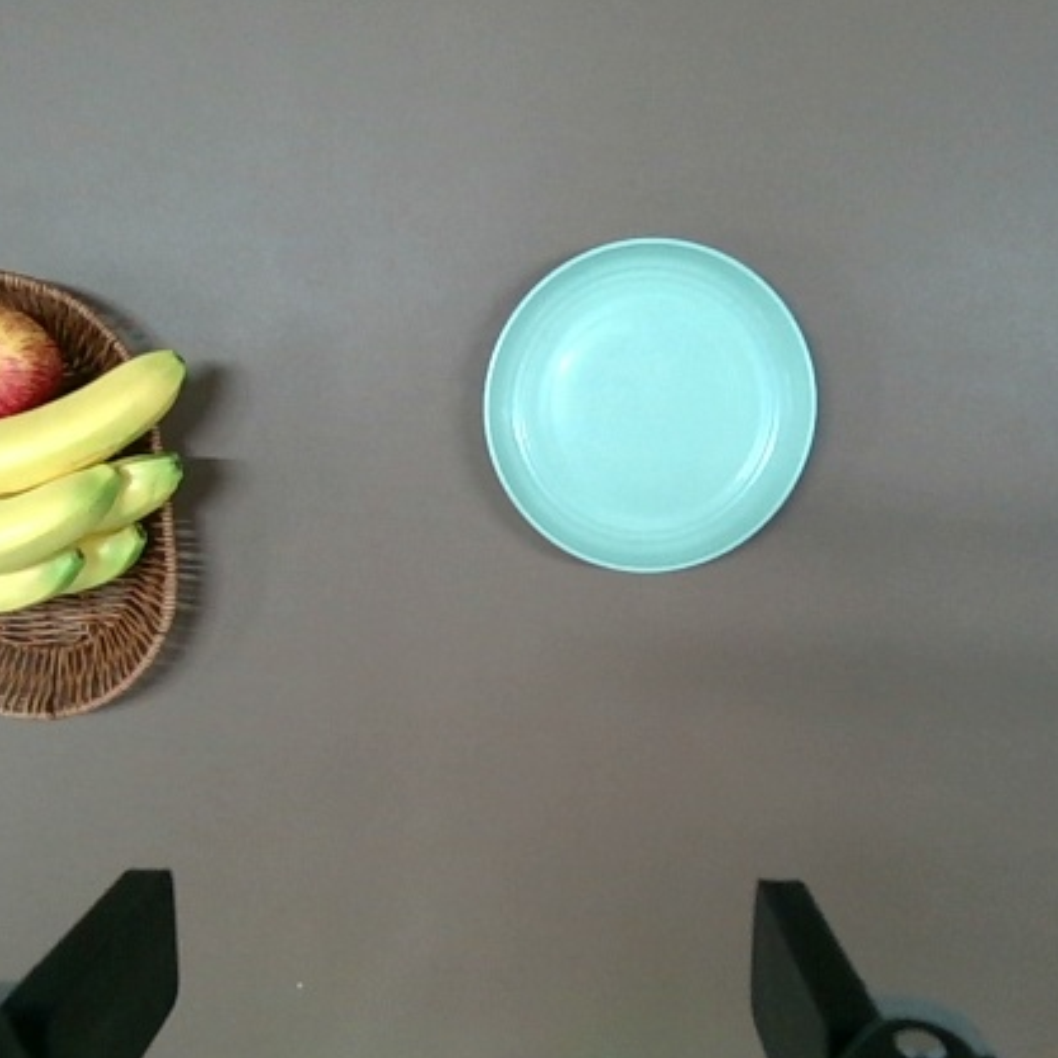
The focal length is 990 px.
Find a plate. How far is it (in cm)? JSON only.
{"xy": [653, 399], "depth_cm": 60.9}
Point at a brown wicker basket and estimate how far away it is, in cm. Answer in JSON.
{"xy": [59, 655], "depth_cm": 64.5}
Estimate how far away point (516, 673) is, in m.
0.650
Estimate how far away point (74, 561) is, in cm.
57.0
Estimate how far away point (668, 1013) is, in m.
0.695
